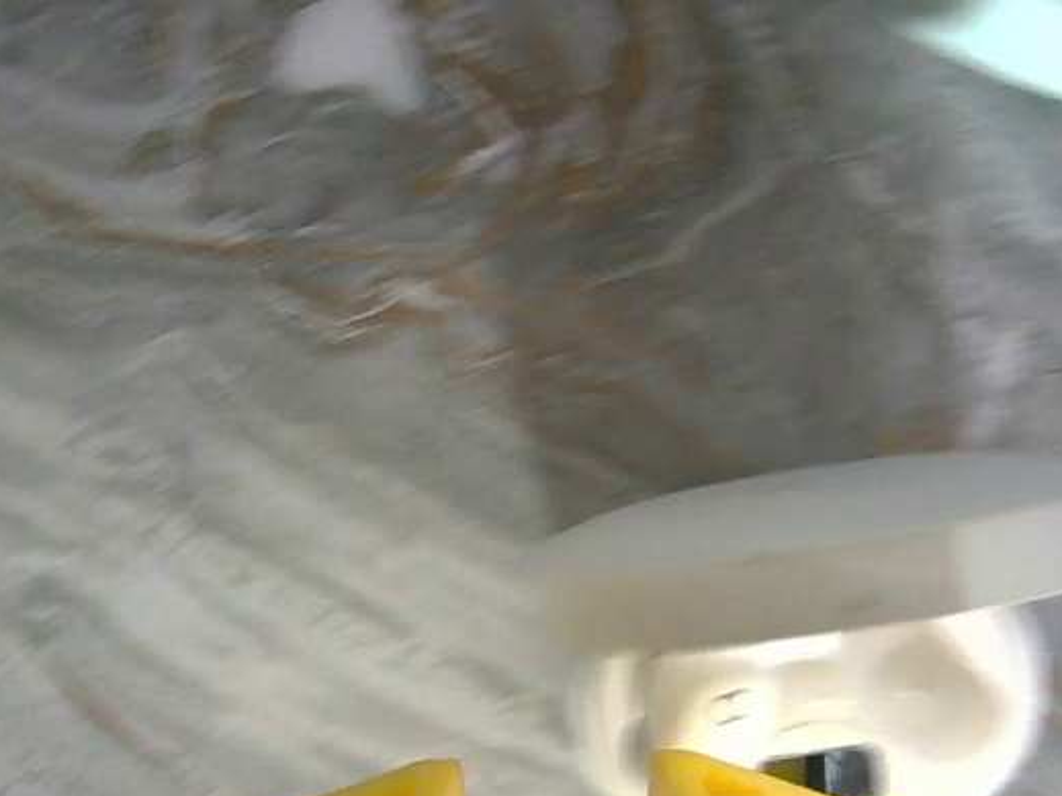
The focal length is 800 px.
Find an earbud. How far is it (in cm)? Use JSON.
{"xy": [352, 46], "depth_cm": 11.7}
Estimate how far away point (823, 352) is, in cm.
11.5
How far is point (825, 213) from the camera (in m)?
0.113
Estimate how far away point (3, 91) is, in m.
0.122
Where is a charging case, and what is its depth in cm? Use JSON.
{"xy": [813, 706], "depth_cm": 10.5}
